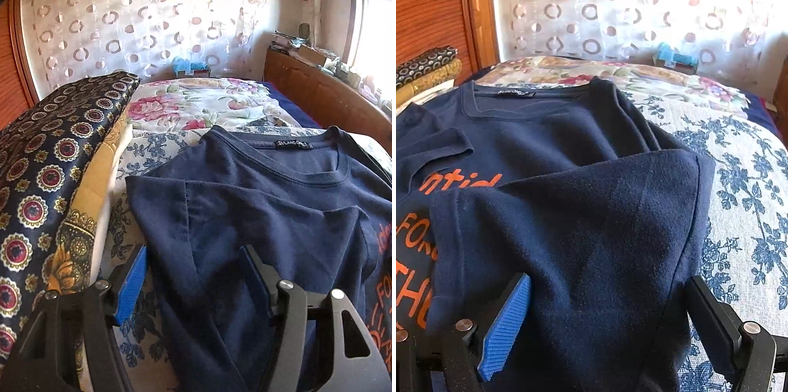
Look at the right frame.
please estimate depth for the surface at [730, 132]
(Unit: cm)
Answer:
22.0
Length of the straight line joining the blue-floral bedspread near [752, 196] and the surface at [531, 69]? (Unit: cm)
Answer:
128.5
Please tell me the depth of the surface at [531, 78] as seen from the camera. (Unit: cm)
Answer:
107.5
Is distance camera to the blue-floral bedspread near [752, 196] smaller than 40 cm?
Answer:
yes
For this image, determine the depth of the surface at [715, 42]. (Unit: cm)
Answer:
140.0
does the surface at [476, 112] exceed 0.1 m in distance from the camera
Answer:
yes
